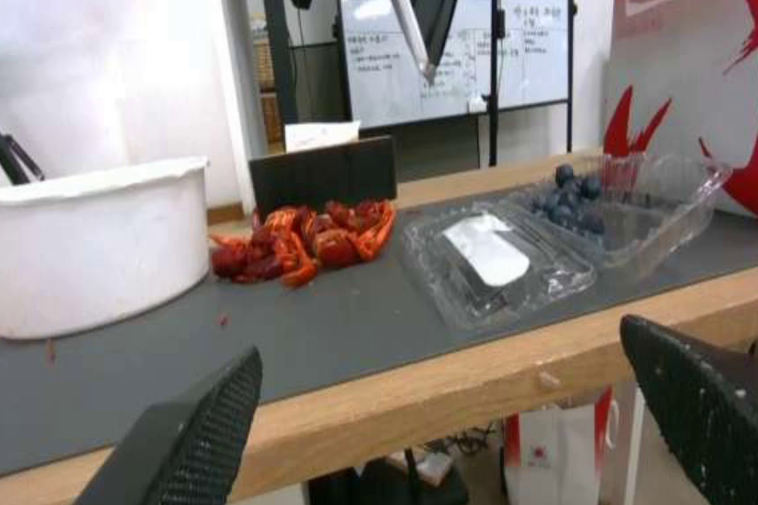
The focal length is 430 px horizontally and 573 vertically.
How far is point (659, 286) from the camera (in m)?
0.300
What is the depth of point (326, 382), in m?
0.244
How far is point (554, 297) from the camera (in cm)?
30.2
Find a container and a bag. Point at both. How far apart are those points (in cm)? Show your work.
Container: pixel (81, 251), depth ≈ 33.6 cm
Bag: pixel (552, 444), depth ≈ 109.9 cm
Gap across the image ≈ 70.1 cm
Depth gap = 109.9 - 33.6 = 76.3 cm
Straight-line distance = sqrt(gap across the image^2 + depth gap^2) = sqrt(70.1^2 + 76.3^2) = 103.6 cm
